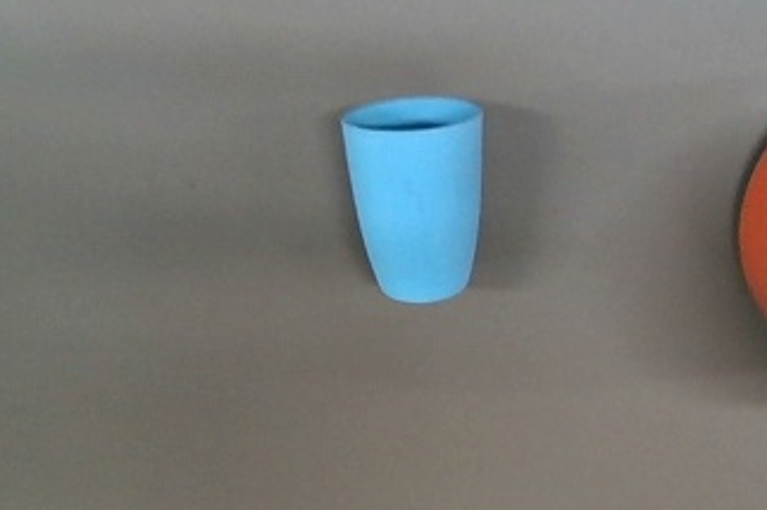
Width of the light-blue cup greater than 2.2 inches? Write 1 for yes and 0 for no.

1

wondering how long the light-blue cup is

Around 4.7 inches long.

